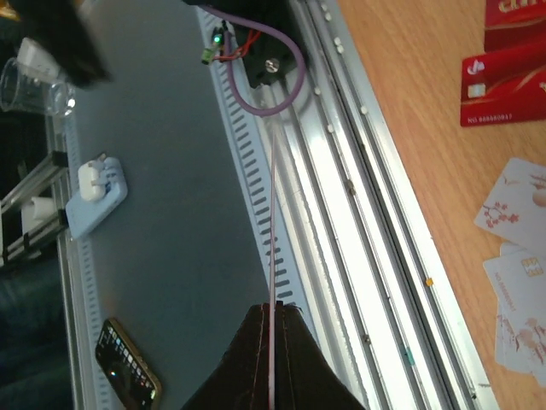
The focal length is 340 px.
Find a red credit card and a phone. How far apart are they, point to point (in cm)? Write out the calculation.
Red credit card: pixel (503, 87), depth ≈ 23.8 cm
Phone: pixel (137, 388), depth ≈ 43.2 cm
Offset in the image plane ≈ 46.9 cm
Depth offset = 43.2 − 23.8 = 19.4 cm
Total distance = √(offset in the image plane² + depth offset²) = √(46.9² + 19.4²) = 50.8 cm
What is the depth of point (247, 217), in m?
0.36
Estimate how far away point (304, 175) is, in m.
0.33
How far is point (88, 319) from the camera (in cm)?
54.6
